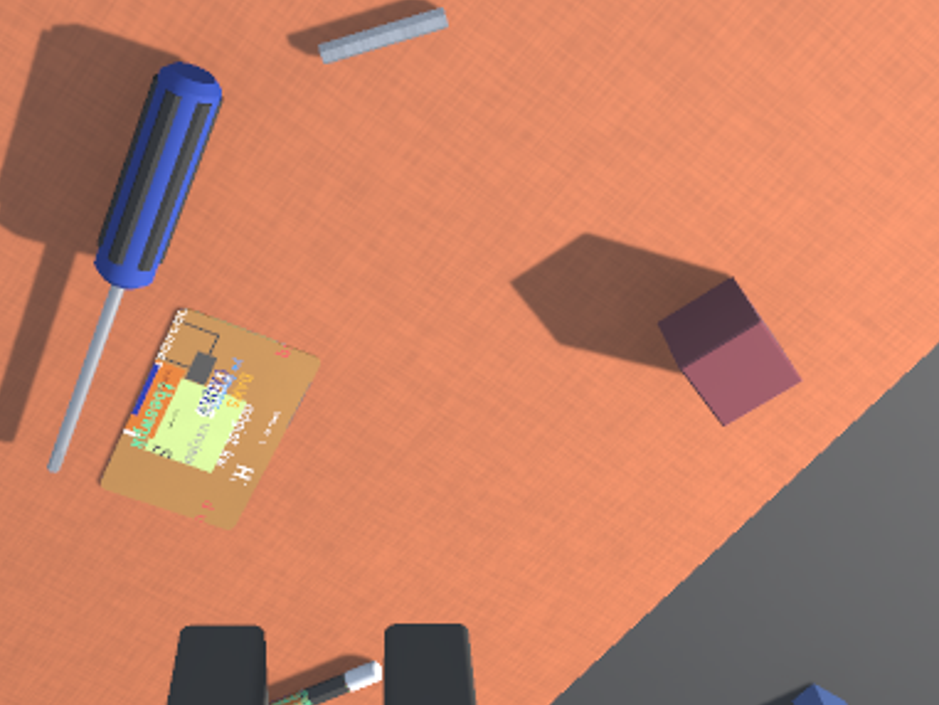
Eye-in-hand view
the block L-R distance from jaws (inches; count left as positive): -5
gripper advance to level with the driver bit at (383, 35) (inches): 10
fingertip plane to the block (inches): 9
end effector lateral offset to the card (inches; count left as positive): 2
